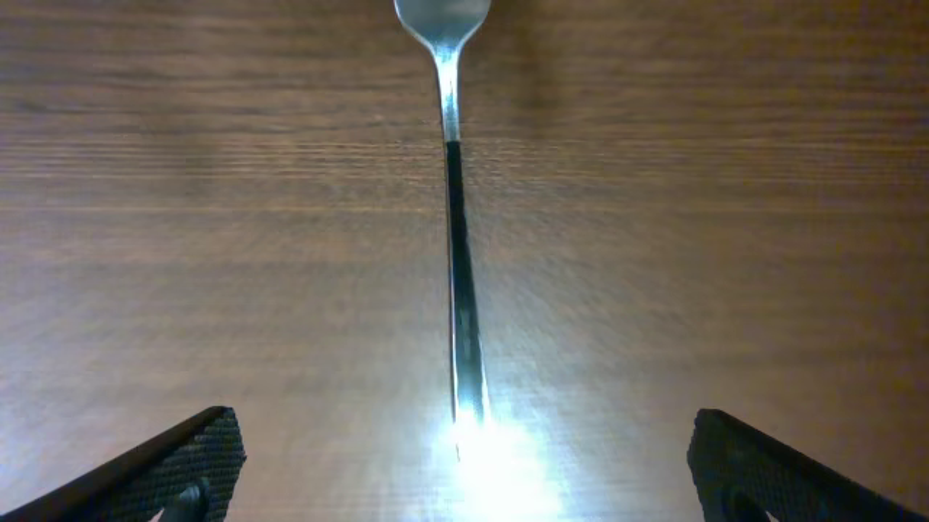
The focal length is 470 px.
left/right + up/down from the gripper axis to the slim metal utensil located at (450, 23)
Left 3 millimeters and up 76 millimeters.
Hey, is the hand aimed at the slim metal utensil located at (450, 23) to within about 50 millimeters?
No.
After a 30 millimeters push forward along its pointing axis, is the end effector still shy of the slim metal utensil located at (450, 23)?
Yes.
